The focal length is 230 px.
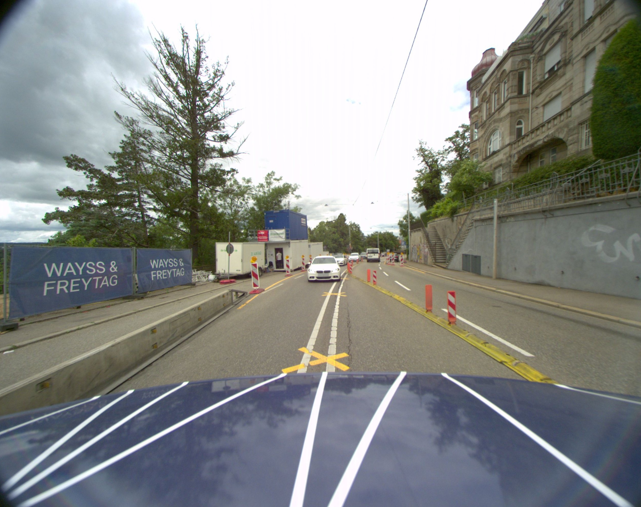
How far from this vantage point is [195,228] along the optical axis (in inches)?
673

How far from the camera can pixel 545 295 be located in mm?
7592

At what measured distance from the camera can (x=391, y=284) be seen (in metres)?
11.8

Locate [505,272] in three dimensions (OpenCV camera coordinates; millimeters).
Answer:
(8697, 885, 10635)

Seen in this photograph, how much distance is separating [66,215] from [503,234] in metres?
21.4

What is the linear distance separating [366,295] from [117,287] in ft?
29.7

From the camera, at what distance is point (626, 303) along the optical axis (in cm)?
595

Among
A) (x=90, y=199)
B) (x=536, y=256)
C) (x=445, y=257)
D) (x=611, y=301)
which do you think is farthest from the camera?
(x=445, y=257)

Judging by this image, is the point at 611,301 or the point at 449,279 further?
the point at 449,279

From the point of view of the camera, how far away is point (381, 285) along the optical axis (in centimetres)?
1172

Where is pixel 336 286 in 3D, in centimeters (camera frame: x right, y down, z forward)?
(84, 166, 1174)

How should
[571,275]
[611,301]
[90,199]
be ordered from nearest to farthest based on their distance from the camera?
[611,301]
[571,275]
[90,199]

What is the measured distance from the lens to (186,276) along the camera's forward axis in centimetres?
1207

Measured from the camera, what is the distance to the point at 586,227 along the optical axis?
6962 mm

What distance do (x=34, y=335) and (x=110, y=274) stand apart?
2770mm

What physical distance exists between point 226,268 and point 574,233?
53.7 feet

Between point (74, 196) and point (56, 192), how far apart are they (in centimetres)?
173

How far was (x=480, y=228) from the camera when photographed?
41.8 ft

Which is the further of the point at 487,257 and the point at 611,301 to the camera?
the point at 487,257

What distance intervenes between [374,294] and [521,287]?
590 centimetres

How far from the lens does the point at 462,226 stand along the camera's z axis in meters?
18.1

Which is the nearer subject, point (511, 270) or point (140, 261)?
point (140, 261)

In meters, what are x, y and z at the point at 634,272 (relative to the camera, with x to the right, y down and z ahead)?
(8.17, 0.49, 5.84)
